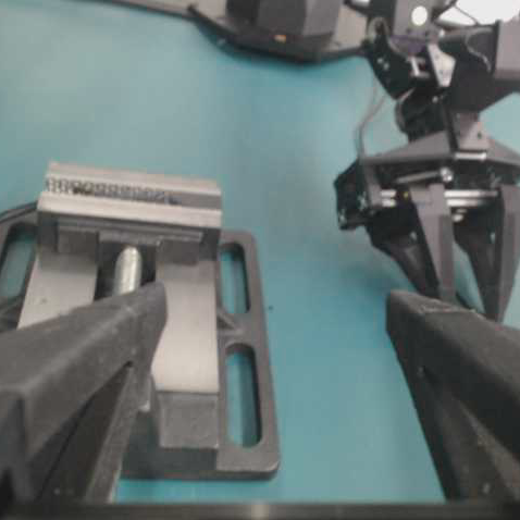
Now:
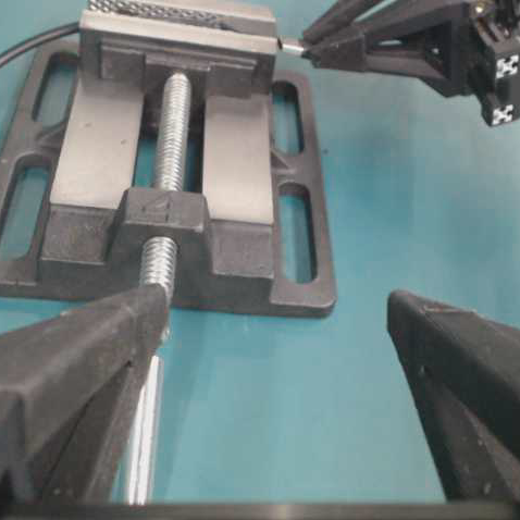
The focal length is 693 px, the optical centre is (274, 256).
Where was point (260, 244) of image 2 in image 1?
[206, 413]
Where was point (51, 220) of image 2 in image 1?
hidden
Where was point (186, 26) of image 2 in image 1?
[137, 203]
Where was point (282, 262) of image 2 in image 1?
[228, 425]
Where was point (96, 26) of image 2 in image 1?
[53, 208]
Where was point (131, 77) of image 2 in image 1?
[85, 251]
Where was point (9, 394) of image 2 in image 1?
on the gripper
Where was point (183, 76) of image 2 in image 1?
[134, 251]
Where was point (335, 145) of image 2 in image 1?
[280, 301]
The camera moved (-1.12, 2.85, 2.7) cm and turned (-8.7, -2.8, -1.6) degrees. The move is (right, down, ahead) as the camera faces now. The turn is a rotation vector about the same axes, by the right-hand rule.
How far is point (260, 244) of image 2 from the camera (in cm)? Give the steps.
Match in image 1: (206, 413)
Lens distortion: small
Without the rotation = (206, 413) rotated by (8.7, 2.8, 1.6) degrees = (238, 303)
Disparity in y = 303 - 244 = 59 px
Pixels from centre = 303 - 256 = 47 px
Depth = (focal length * move down - pixels from centre * move ahead) / disparity = (693 * 2.85 - 47 * 2.7) / 59 = (1975.05 - 126.9) / 59 = 1848.15 / 59 = 31.3 cm
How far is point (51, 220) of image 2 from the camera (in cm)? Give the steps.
Match in image 1: hidden, so can't triangulate
Depth by eye ~ 29.2 cm
